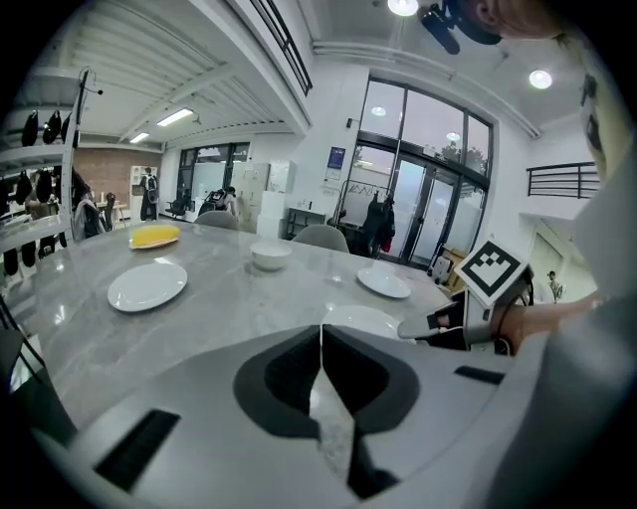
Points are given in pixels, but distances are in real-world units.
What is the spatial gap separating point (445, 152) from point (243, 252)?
4.360 m

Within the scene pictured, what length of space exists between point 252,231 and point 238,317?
124.25 inches

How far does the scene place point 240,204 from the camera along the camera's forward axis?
2911 millimetres

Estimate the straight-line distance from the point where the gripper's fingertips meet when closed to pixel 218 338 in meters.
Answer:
0.152

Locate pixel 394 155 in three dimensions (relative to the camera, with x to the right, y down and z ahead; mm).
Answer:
(1644, -2133, 2729)

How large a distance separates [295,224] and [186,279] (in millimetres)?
3037

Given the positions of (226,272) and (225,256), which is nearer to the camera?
(226,272)

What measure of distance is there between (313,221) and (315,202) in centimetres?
40.8

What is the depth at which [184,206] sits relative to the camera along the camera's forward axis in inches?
136.33

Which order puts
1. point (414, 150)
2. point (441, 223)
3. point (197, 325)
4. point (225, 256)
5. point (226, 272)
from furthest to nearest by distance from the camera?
point (441, 223) → point (414, 150) → point (225, 256) → point (226, 272) → point (197, 325)

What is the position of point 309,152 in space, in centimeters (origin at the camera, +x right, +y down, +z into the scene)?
(-21.1, -213.0, 281.7)

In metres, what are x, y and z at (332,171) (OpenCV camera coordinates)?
(0.284, -1.682, 2.848)

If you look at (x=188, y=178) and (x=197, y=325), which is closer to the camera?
(x=197, y=325)

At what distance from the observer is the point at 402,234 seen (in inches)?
125.18

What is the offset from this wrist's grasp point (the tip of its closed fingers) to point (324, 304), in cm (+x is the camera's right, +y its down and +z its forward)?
(0.3, 4.3, 16.1)

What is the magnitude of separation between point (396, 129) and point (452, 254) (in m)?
2.985

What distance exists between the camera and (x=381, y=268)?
0.525 meters

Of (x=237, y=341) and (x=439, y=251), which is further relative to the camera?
(x=439, y=251)

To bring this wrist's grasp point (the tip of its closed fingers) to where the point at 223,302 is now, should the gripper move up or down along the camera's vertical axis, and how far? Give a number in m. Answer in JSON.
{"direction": "down", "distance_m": 0.028}

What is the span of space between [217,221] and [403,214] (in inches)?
137.03

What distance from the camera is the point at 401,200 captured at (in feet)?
9.811

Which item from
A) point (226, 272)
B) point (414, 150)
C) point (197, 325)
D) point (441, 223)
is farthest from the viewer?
point (441, 223)

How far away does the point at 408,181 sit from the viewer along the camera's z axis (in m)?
2.846

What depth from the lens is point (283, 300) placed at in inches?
10.17

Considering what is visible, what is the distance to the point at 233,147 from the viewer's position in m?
3.253

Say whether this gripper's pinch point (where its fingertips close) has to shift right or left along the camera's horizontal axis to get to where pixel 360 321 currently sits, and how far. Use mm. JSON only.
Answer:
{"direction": "right", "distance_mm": 61}

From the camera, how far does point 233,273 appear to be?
300mm
